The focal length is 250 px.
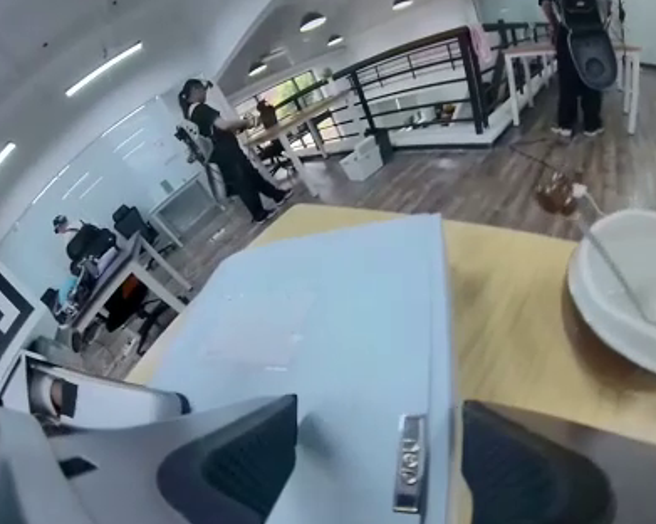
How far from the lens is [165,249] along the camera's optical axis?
4291 millimetres

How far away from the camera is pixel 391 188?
2033 millimetres

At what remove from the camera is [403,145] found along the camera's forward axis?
99.17 inches

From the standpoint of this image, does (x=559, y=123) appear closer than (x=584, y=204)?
No

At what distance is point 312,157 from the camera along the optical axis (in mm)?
4094

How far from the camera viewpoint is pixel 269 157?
13.509ft

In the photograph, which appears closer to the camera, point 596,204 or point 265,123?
point 596,204

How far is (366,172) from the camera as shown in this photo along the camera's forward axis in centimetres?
241.7

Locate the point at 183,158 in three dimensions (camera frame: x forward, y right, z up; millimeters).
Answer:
(4691, -2897, 2022)

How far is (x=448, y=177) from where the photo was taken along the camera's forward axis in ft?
5.81

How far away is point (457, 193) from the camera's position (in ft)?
5.12

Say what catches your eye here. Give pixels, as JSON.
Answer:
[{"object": "small metal tag", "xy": [413, 464]}]

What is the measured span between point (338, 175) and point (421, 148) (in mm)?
1000

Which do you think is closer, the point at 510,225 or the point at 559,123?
the point at 510,225

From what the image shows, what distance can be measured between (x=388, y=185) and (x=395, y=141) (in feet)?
2.88

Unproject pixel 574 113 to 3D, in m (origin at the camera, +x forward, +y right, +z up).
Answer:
(1.320, 1.966, 1.310)

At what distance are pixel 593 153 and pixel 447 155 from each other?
4.078 ft

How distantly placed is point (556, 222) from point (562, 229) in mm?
65
